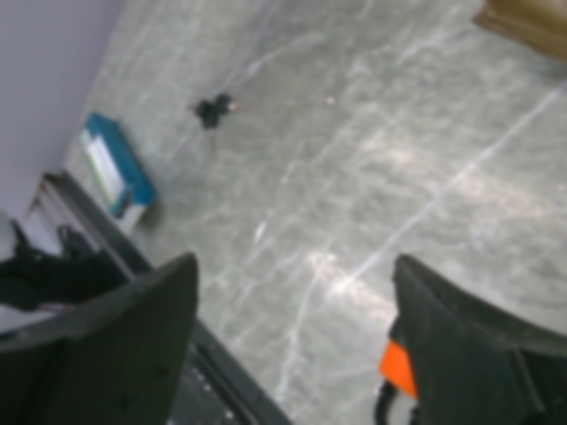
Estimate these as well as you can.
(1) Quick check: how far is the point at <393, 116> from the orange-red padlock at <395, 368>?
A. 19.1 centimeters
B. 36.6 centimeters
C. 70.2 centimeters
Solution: A
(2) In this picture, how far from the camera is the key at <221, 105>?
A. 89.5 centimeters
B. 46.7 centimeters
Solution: B
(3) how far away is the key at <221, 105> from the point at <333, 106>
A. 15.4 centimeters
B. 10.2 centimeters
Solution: A
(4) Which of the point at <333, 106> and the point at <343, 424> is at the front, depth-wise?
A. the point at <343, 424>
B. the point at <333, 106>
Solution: A
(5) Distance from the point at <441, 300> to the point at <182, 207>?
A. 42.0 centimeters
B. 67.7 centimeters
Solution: A
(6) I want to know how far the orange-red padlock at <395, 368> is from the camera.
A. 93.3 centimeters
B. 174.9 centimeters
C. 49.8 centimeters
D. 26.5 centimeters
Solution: D
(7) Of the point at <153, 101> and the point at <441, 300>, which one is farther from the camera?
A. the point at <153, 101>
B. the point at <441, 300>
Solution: A
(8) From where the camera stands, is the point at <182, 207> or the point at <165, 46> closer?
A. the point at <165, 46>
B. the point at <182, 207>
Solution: B
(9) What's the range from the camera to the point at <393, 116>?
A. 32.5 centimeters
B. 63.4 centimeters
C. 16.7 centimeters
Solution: A
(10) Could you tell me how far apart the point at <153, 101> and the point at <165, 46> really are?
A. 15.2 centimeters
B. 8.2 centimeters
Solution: B
